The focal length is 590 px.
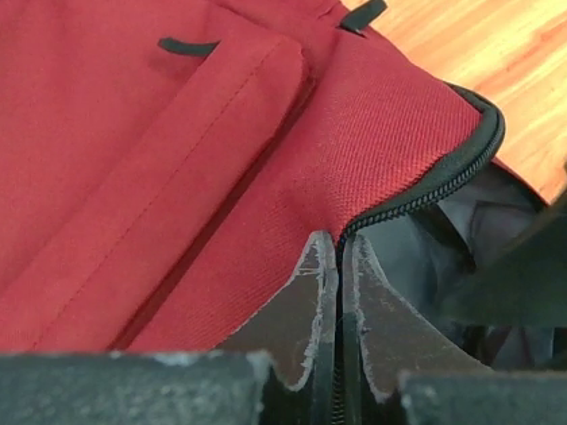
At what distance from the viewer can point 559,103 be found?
0.45 metres

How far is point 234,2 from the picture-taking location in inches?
14.58

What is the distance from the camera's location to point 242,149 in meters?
0.32

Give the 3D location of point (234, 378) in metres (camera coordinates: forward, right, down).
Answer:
(0.034, -0.003, 0.009)

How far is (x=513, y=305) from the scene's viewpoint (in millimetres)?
251

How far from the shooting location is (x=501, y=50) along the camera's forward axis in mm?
458

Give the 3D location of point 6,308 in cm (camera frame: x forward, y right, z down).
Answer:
(28.1, -12.5, 4.3)

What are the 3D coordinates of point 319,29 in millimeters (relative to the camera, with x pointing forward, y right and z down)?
(364, 23, -117)

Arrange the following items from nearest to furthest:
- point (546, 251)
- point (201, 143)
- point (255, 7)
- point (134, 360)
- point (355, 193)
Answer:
point (134, 360), point (355, 193), point (546, 251), point (201, 143), point (255, 7)

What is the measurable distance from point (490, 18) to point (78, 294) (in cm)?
38.3

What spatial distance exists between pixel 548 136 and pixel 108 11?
0.33m

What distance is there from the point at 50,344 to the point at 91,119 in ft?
0.40

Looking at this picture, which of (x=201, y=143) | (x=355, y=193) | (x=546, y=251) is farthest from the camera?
(x=201, y=143)

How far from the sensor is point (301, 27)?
364 mm

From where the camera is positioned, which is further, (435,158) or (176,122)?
(176,122)

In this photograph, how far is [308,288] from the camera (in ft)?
0.35

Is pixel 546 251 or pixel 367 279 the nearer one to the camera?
pixel 367 279

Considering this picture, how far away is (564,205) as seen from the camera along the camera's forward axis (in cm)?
22.7

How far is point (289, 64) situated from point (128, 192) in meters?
0.12

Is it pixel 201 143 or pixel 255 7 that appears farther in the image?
pixel 255 7

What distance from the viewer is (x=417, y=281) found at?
374 millimetres

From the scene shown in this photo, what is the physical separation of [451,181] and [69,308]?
7.96 inches

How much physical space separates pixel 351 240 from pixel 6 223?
0.23 metres
